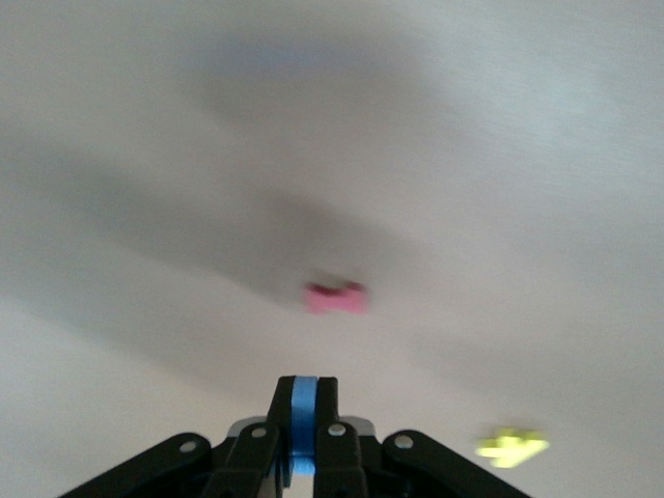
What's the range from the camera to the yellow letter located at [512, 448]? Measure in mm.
about 251 mm
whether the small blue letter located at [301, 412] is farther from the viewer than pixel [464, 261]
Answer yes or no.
no
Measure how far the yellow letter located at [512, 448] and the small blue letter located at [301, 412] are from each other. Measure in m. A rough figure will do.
about 0.19 m
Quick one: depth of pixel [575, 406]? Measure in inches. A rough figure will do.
about 9 in
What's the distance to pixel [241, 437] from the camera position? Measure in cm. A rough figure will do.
about 11 cm
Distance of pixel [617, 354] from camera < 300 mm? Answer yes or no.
yes
